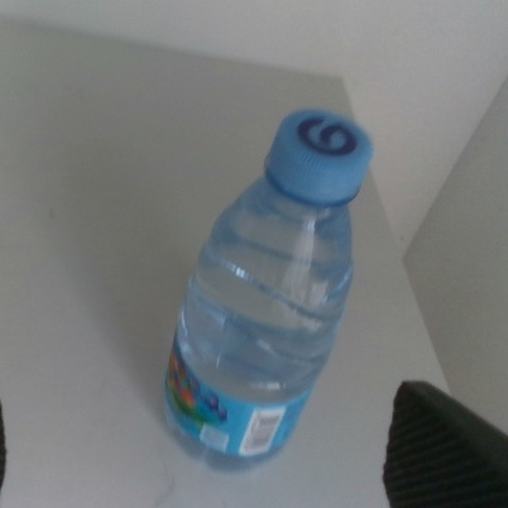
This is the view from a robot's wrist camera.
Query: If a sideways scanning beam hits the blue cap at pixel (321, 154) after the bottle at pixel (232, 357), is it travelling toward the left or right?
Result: Right.
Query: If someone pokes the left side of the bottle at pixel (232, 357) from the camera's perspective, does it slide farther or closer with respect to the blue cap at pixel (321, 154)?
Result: Closer.
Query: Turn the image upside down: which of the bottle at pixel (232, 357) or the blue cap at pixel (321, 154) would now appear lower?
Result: The blue cap.
